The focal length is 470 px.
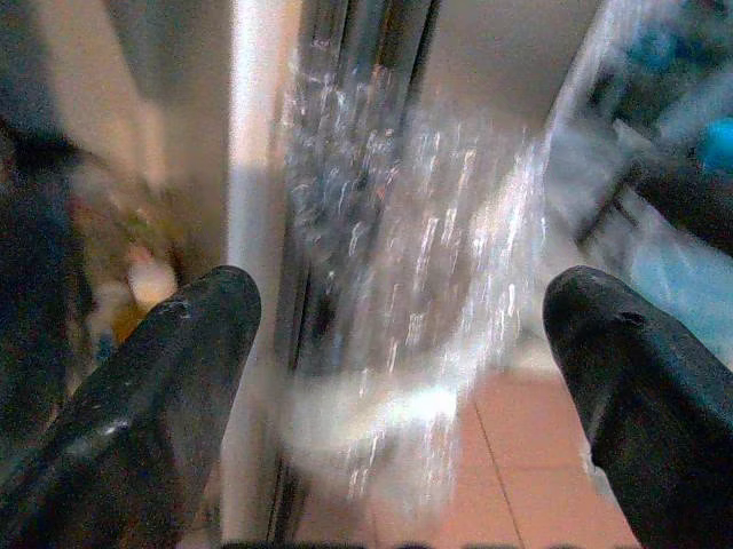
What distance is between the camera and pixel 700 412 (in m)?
0.060

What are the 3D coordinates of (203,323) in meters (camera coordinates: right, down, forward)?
(-0.027, 0.008, 0.075)

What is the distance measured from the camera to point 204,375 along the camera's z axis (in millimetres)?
75

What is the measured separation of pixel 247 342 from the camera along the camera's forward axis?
0.102 m

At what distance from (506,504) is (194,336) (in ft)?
3.148

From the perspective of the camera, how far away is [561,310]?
0.096 m

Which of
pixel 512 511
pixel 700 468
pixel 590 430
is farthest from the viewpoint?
pixel 512 511

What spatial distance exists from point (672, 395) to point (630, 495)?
0.067 ft

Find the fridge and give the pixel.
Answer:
[254,114]

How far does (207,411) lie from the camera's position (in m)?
0.078

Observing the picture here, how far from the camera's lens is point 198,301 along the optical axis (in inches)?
3.13

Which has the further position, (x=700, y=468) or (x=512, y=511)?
(x=512, y=511)

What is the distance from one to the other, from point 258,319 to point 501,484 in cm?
93.0

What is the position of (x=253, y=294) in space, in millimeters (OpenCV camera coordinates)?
(-26, 5, 103)

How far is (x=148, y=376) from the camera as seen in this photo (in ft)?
0.205

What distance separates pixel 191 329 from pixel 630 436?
0.228 ft

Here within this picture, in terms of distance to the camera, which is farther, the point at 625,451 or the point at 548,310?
the point at 548,310

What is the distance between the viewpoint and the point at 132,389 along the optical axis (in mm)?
61
